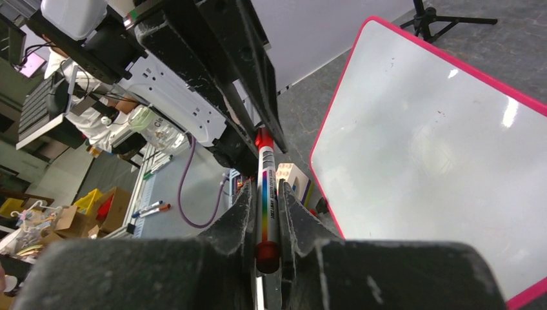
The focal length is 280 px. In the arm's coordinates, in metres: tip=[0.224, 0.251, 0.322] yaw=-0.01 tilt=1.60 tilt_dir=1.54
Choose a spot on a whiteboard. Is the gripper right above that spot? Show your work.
Whiteboard: pixel (427, 157)
Where the gripper would land: (400, 301)
Error right in the image ≈ 0.084 m
Error up in the image ≈ 0.087 m
Image right, in the arm's axes = (cos(yaw), sin(yaw)) = (cos(-0.01), sin(-0.01)) = (1.000, -0.010)
Image up, in the arm's axes = (-sin(yaw), cos(yaw)) = (0.010, 1.000)
Move = error right × image right + error up × image up = 0.084 × (1.000, -0.010) + 0.087 × (0.010, 1.000) = (0.085, 0.086) m
New position = tip + move = (0.224, 0.251) + (0.085, 0.086) = (0.309, 0.337) m
Distance to move = √(0.085² + 0.086²) = 0.121 m
Lined up (within 0.02 m)? 0.121 ≥ 0.02, so no
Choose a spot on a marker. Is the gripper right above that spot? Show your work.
Marker: pixel (266, 250)
Where the gripper would land: (400, 301)
Error right in the image ≈ 0.011 m (as if seen from straight overhead; perspective puts the point's pixel left of the landing spot)
Error up in the image ≈ -0.044 m (as if seen from straight overhead; perspective puts the point's pixel above the landing spot)
Image right, in the arm's axes = (cos(yaw), sin(yaw)) = (cos(-0.01), sin(-0.01)) = (1.000, -0.010)
Image up, in the arm's axes = (-sin(yaw), cos(yaw)) = (0.010, 1.000)
Move = error right × image right + error up × image up = 0.011 × (1.000, -0.010) + (-0.044) × (0.010, 1.000) = (0.011, -0.044) m
New position = tip + move = (0.224, 0.251) + (0.011, -0.044) = (0.235, 0.207) m
Distance to move = √(0.011² + (-0.044)²) = 0.045 m
Lined up (within 0.02 m)? 0.045 ≥ 0.02, so no
